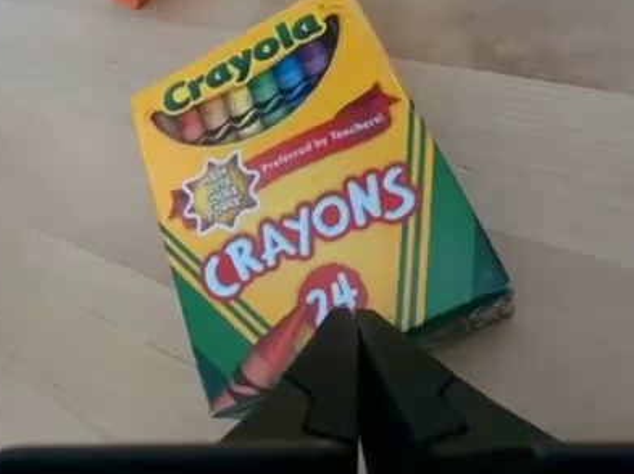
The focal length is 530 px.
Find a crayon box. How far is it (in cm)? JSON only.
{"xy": [317, 216], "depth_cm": 12.2}
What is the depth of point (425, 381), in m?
0.073
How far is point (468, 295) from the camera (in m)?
0.106
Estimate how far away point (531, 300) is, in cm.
12.8
